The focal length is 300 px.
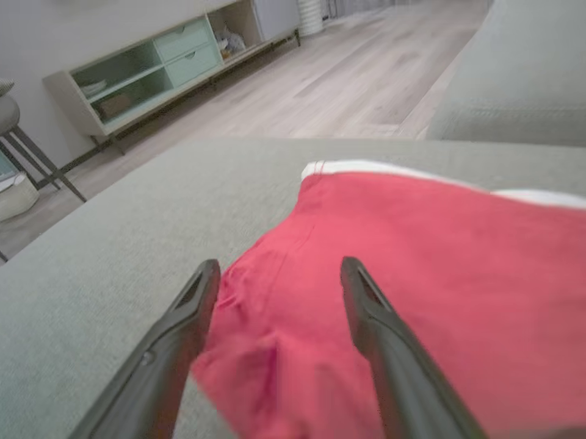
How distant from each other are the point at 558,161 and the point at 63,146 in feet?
7.417

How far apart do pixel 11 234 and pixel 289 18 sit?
251.8 centimetres

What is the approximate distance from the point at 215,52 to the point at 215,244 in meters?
2.249

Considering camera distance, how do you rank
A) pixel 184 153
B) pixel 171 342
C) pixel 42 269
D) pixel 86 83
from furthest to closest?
pixel 86 83 > pixel 184 153 > pixel 42 269 > pixel 171 342

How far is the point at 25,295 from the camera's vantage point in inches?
10.92

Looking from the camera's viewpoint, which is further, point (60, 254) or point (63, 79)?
point (63, 79)

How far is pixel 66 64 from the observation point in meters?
1.708

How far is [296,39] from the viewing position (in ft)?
9.170

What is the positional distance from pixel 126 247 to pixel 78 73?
198.5 centimetres

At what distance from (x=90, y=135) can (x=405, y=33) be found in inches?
86.86

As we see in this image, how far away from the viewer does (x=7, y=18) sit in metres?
1.463

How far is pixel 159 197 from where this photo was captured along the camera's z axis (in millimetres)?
352

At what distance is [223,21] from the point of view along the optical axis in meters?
2.471

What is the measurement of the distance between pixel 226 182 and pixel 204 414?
0.238m

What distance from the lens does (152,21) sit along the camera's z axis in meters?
2.045

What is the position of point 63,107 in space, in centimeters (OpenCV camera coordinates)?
(-135.1, -66.3, 171.3)

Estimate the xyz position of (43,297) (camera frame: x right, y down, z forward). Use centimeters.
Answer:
(-23.8, 7.4, 26.4)

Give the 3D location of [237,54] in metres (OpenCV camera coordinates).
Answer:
(-0.425, -1.261, 2.365)

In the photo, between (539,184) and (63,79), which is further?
(63,79)

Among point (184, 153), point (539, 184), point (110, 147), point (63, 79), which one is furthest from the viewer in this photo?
point (110, 147)

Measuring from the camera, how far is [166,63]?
1872mm

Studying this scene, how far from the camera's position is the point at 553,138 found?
370 mm

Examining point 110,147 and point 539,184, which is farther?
point 110,147
